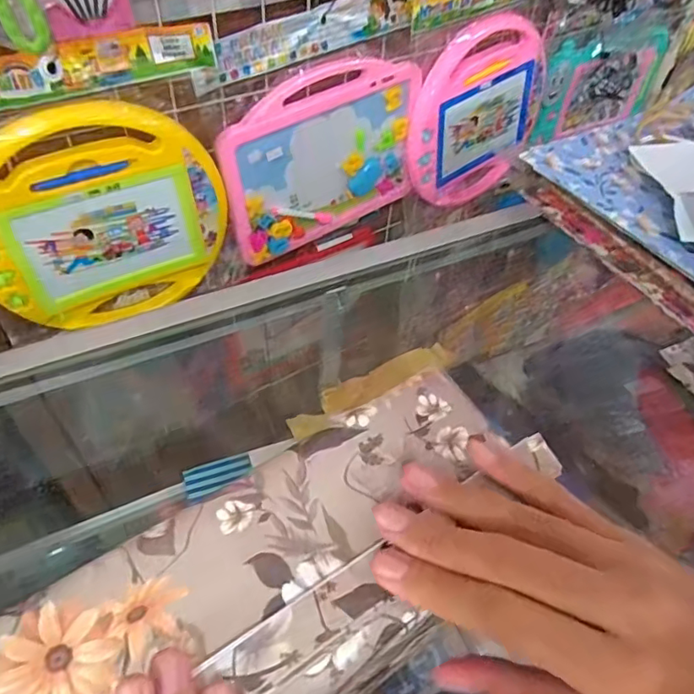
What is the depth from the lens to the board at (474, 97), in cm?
83.5
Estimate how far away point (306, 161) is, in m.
0.731
